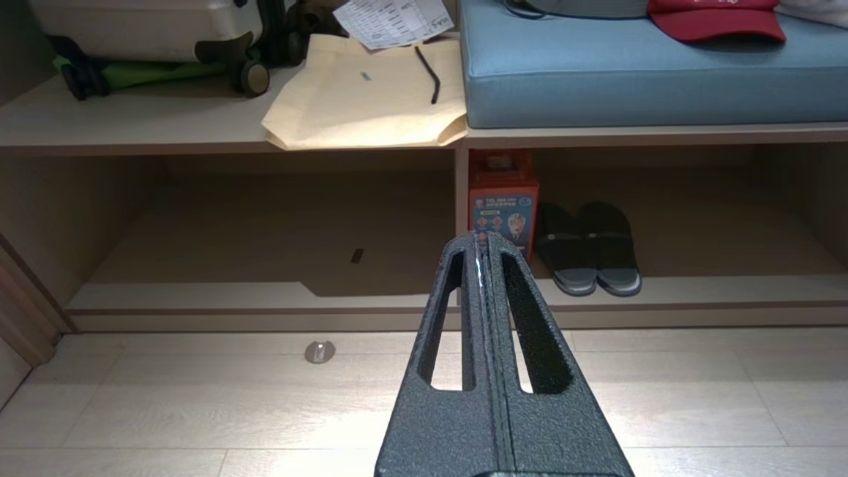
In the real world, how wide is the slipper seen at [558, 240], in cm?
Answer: about 10.0 centimeters
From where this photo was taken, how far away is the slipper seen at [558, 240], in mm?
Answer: about 999 millimeters
